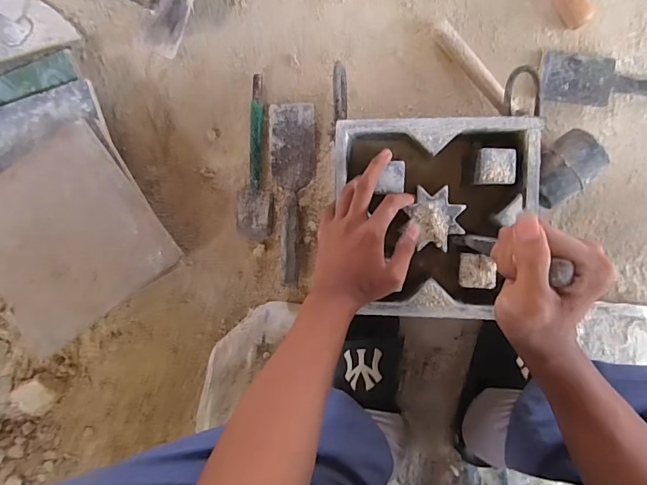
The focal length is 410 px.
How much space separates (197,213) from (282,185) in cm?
14.6

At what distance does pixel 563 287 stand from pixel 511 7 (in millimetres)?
468

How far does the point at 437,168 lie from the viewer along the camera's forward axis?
0.533m

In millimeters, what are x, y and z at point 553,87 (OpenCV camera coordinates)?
(315, -214, 539)

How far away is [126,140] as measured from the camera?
66.4 cm

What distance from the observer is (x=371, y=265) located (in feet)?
1.404

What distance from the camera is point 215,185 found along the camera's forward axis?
646 millimetres

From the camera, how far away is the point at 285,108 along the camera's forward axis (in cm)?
60.3

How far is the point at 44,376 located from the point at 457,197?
0.714 metres

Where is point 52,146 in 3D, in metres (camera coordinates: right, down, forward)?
(-0.384, -0.137, 0.589)

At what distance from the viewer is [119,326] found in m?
0.680

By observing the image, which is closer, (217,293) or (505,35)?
(505,35)

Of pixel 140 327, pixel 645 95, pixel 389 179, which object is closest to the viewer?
pixel 389 179

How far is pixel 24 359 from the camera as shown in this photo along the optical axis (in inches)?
27.75

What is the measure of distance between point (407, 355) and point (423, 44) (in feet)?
1.499

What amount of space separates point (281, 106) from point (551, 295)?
18.25 inches

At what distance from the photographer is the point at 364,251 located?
0.430 m

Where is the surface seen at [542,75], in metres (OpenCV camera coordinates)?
(0.302, -0.231, 0.542)

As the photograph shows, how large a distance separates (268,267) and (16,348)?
17.85 inches

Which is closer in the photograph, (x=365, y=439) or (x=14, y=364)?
(x=365, y=439)

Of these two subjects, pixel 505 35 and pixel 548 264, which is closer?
pixel 548 264

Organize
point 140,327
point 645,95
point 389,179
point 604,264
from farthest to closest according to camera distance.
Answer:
1. point 140,327
2. point 645,95
3. point 389,179
4. point 604,264

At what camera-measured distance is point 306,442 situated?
0.327m
